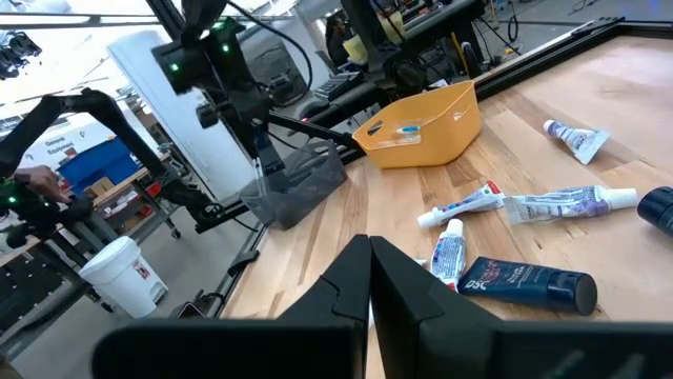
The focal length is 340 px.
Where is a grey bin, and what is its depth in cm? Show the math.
Location: (313, 172)
Opposite edges: (255, 216), (338, 157)
Size in the image = sqrt((338 - 255)^2 + (216 - 157)^2) = 102 px
True size: about 20.2 cm
Depth = focal length * true size / size in the image = 340 * 20.2 / 102 = 67.3 cm
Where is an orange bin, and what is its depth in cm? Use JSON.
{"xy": [433, 136], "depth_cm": 50.0}
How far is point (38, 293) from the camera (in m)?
2.375
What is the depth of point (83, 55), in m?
3.519
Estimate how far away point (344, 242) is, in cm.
49.3
